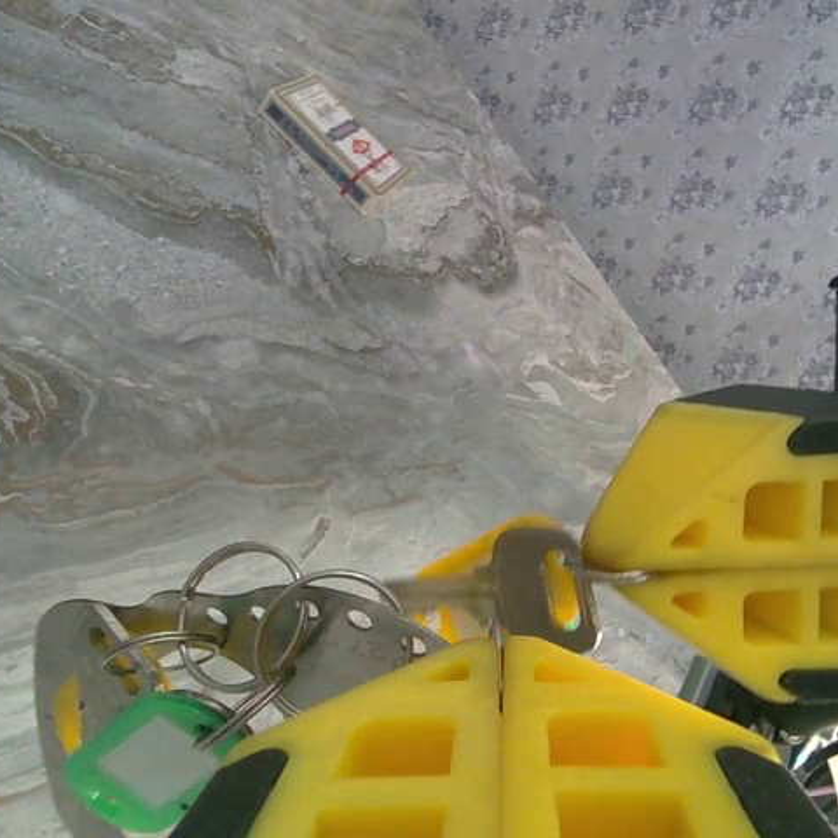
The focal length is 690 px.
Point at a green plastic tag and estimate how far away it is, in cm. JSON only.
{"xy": [138, 763], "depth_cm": 12.0}
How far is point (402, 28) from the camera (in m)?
0.648
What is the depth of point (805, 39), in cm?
61.1
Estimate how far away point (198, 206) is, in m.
0.342
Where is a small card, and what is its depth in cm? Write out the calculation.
Pixel: (334, 144)
Edge pixels: (280, 86), (385, 193)
Apparent size = sqrt((385 - 280)^2 + (193 - 86)^2) = 150 px
Physical size ≈ 8.8 cm
Distance from the camera = focal length * physical size / apparent size = 690 * 8.8 / 150 = 40.5 cm
